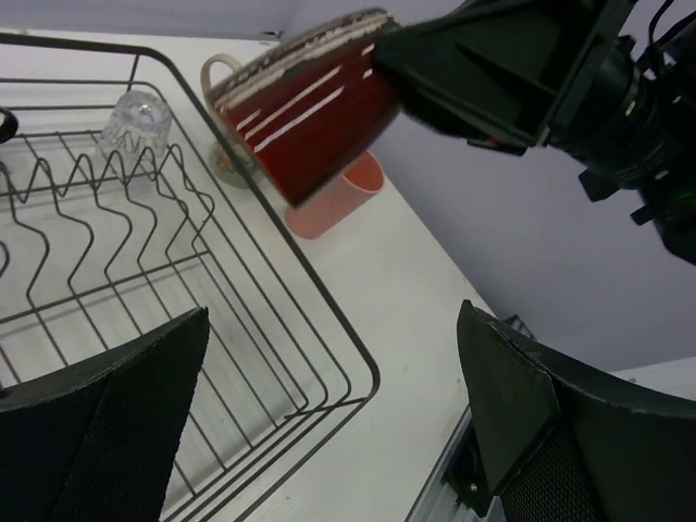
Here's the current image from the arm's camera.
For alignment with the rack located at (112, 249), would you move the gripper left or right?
left
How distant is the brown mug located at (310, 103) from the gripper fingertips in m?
0.093 metres
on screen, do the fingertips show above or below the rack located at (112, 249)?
below
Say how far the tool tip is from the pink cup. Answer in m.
0.376 metres
